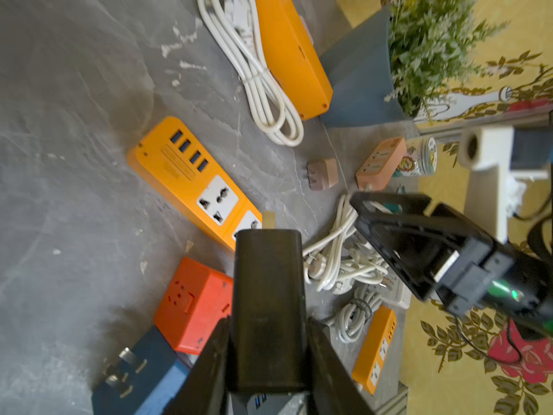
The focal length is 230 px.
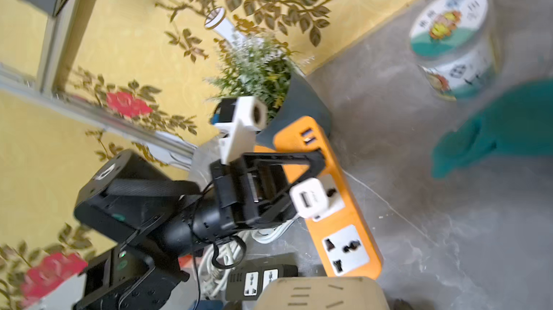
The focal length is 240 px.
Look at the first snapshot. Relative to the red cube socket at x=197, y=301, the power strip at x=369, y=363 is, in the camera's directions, 25.7 cm right, 22.7 cm down and 27.6 cm forward.
